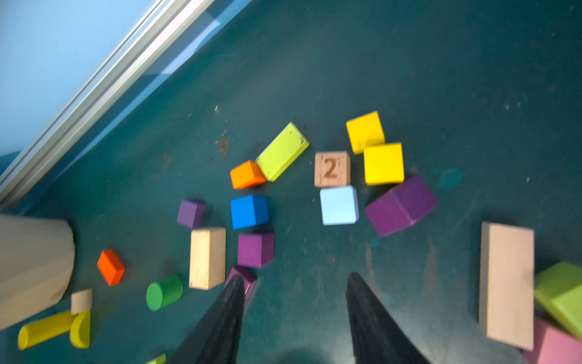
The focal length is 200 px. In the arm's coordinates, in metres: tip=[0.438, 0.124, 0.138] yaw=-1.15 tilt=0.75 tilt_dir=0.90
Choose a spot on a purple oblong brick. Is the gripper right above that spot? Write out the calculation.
Purple oblong brick: at (400, 205)
Going straight down, the gripper lands at: (340, 249)
Offset right in the image ≈ 0.055 m
Offset up in the image ≈ 0.039 m
Image right, in the arm's axes = (cos(yaw), sin(yaw)) = (cos(-1.15), sin(-1.15)) = (0.408, -0.913)
Image up, in the arm's axes = (-sin(yaw), cos(yaw)) = (0.913, 0.408)
Move = offset right × image right + offset up × image up = 0.055 × (0.408, -0.913) + 0.039 × (0.913, 0.408) = (0.058, -0.034) m
Target = tip + move = (0.438, 0.124) + (0.058, -0.034) = (0.496, 0.090) m
Length of the move = √(0.058² + (-0.034)²) = 0.067 m
Lined up (within 0.02 m)? 0.067 ≥ 0.02, so no
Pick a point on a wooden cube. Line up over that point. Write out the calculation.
Wooden cube: at (331, 169)
Going straight down, the gripper lands at: (340, 249)
Offset right in the image ≈ -0.001 m
Offset up in the image ≈ 0.071 m
Image right, in the arm's axes = (cos(yaw), sin(yaw)) = (cos(-1.15), sin(-1.15)) = (0.408, -0.913)
Image up, in the arm's axes = (-sin(yaw), cos(yaw)) = (0.913, 0.408)
Move = offset right × image right + offset up × image up = -0.001 × (0.408, -0.913) + 0.071 × (0.913, 0.408) = (0.064, 0.030) m
Target = tip + move = (0.438, 0.124) + (0.064, 0.030) = (0.502, 0.154) m
Length of the move = √(0.064² + 0.030²) = 0.071 m
Lined up already (within 0.02 m)? 0.071 ≥ 0.02, so no
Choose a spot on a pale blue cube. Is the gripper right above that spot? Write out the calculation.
Pale blue cube: at (338, 205)
Going straight down, the gripper lands at: (340, 249)
Offset right in the image ≈ 0.005 m
Offset up in the image ≈ 0.040 m
Image right, in the arm's axes = (cos(yaw), sin(yaw)) = (cos(-1.15), sin(-1.15)) = (0.408, -0.913)
Image up, in the arm's axes = (-sin(yaw), cos(yaw)) = (0.913, 0.408)
Move = offset right × image right + offset up × image up = 0.005 × (0.408, -0.913) + 0.040 × (0.913, 0.408) = (0.039, 0.012) m
Target = tip + move = (0.438, 0.124) + (0.039, 0.012) = (0.477, 0.136) m
Length of the move = √(0.039² + 0.012²) = 0.041 m
Lined up (within 0.02 m)? 0.041 ≥ 0.02, so no
